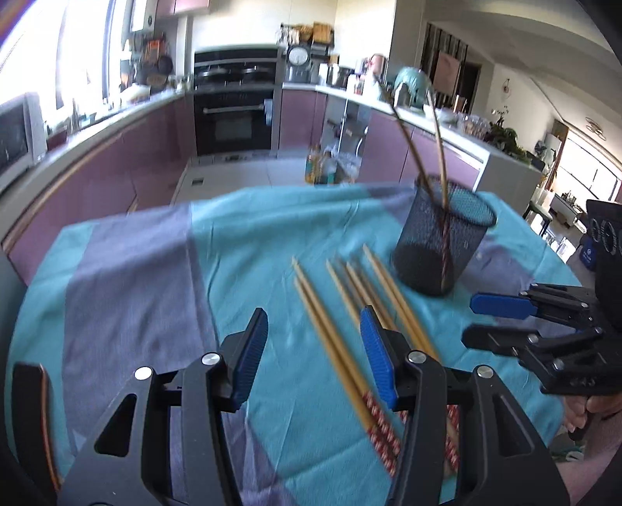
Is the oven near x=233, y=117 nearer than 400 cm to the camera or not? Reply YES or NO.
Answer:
YES
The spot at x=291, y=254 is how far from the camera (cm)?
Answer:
about 25.8 cm
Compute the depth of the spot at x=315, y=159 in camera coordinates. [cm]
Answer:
about 182.9 cm
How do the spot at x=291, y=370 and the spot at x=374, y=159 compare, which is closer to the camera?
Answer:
the spot at x=291, y=370
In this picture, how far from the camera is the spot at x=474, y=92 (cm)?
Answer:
about 290.0 cm
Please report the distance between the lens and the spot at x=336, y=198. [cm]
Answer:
about 34.4 cm
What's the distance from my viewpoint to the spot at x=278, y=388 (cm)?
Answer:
about 15.4 cm
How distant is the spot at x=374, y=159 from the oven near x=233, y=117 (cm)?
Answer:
about 147.5 cm
